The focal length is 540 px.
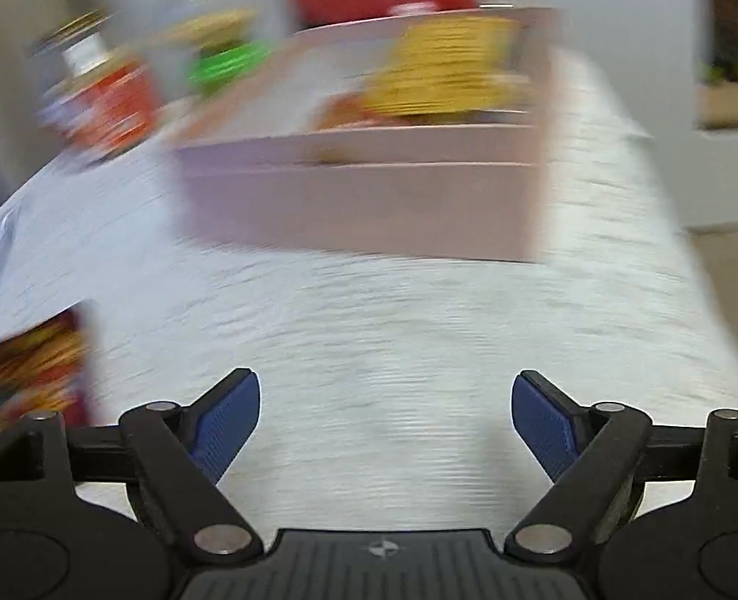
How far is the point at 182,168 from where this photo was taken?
11.16 inches

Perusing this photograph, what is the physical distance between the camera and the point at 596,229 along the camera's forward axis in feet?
0.806

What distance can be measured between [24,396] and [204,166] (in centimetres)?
15.8

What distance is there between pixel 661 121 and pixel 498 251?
78.2 cm

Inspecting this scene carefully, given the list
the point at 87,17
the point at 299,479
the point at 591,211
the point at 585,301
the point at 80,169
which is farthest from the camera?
the point at 80,169

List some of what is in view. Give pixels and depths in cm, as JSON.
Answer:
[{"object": "pink box", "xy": [377, 188], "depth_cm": 24.5}, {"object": "red packet", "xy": [26, 372], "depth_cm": 25.3}]

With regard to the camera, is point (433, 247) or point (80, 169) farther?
point (80, 169)

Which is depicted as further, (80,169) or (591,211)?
(80,169)

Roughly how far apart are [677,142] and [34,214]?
38.46 inches

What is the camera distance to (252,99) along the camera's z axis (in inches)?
13.57

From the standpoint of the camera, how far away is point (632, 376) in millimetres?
183

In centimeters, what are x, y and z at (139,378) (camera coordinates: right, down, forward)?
(-11.0, 3.9, 24.4)

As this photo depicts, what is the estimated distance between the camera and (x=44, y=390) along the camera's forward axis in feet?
0.788

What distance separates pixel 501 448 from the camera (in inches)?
7.00

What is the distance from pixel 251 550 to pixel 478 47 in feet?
1.101

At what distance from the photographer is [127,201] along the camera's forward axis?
15.61 inches

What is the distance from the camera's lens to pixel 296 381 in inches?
8.78

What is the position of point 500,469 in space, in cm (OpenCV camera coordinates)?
(4.3, 5.7, 17.2)
